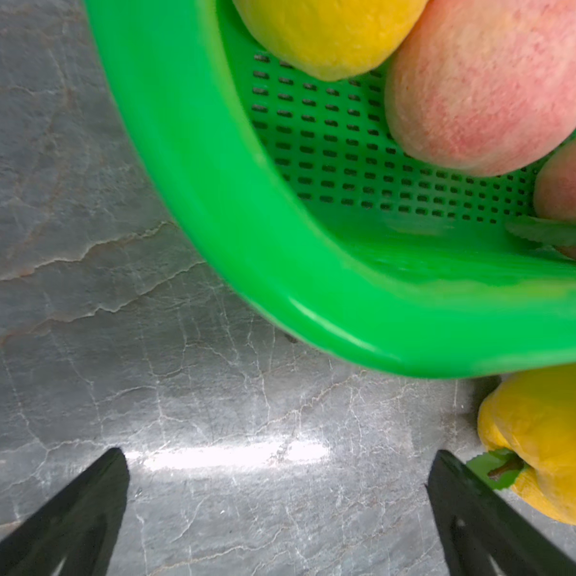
To line up with the basket at pixel 341,250, should the gripper slide right or left? right
Can you tell me if the basket at pixel 341,250 is right or left of the small brown stem at pixel 514,464 in this shot? left
Down or up in the picture: which way must the small brown stem at pixel 514,464 go to end up at the basket at pixel 341,250? up
Destination is the basket at pixel 341,250. Moving the small brown stem at pixel 514,464 there: closer to the camera or farther from the camera? closer
